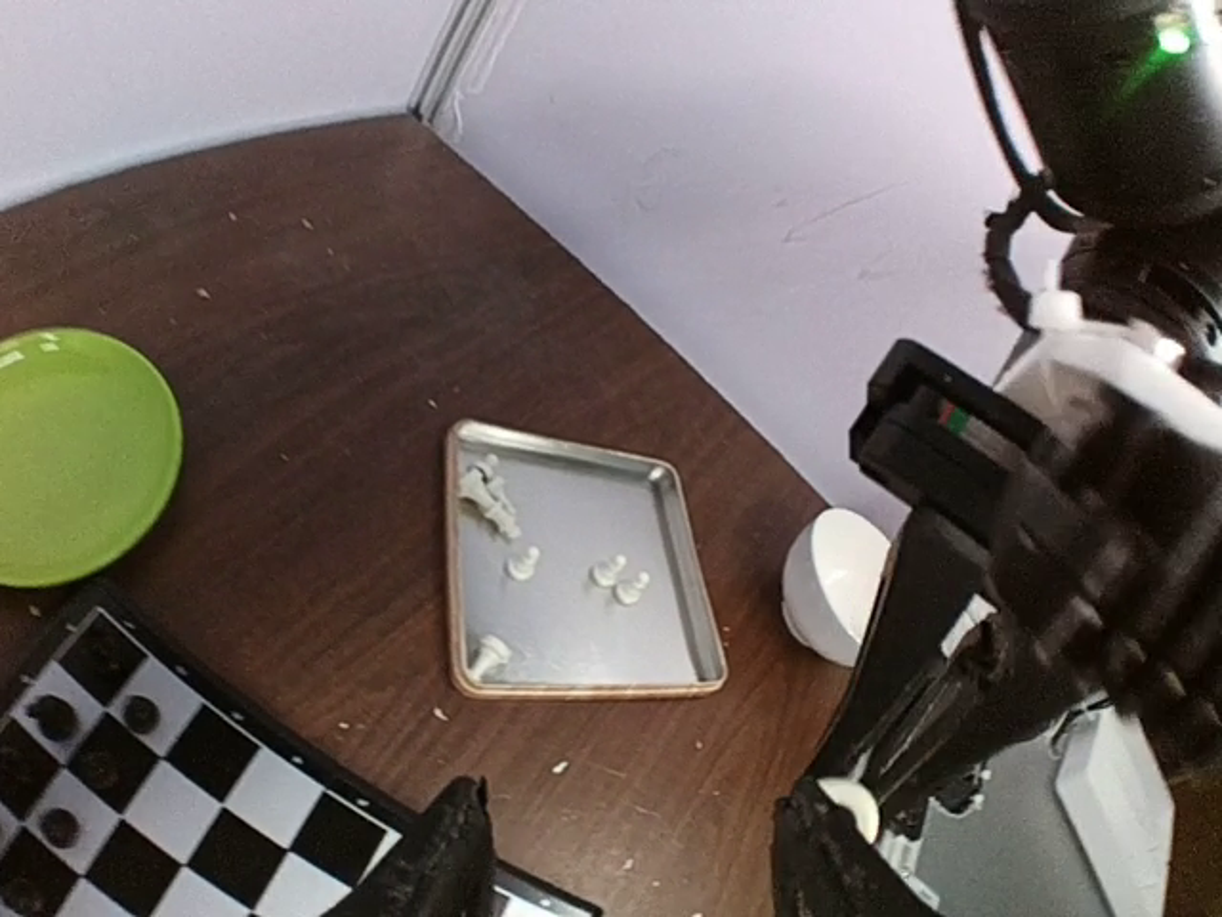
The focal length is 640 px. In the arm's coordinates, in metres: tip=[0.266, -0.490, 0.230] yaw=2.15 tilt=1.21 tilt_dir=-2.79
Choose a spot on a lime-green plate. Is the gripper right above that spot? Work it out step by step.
Lime-green plate: pixel (90, 425)
Spot straight below the gripper: (634, 810)
Gap right in the image ~ -0.205 m
Gap up in the image ~ 0.163 m
Image right, in the arm's axes = (cos(yaw), sin(yaw)) = (cos(2.15), sin(2.15)) = (-0.547, 0.837)
Image up, in the arm's axes = (-sin(yaw), cos(yaw)) = (-0.837, -0.547)
Move = gap right * image right + gap up * image up = -0.205 * (-0.547, 0.837) + 0.163 * (-0.837, -0.547) = (-0.024, -0.261) m
Target = tip + move = (0.266, -0.490) + (-0.024, -0.261) = (0.242, -0.751) m
Distance to move = sqrt((-0.024)**2 + (-0.261)**2) = 0.262 m
Lined up (within 0.02 m)? 0.262 >= 0.02, so no
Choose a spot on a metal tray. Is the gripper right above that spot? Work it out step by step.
Metal tray: pixel (592, 505)
Spot straight below the gripper: (634, 810)
Gap right in the image ~ 0.094 m (as if seen from straight overhead; perspective puts the point's pixel left of the landing spot)
Gap up in the image ~ 0.244 m
Image right, in the arm's axes = (cos(yaw), sin(yaw)) = (cos(2.15), sin(2.15)) = (-0.547, 0.837)
Image up, in the arm's axes = (-sin(yaw), cos(yaw)) = (-0.837, -0.547)
Move = gap right * image right + gap up * image up = 0.094 * (-0.547, 0.837) + 0.244 * (-0.837, -0.547) = (-0.256, -0.055) m
Target = tip + move = (0.266, -0.490) + (-0.256, -0.055) = (0.010, -0.545) m
Distance to move = sqrt((-0.256)**2 + (-0.055)**2) = 0.262 m
Lined up (within 0.02 m)? 0.262 >= 0.02, so no
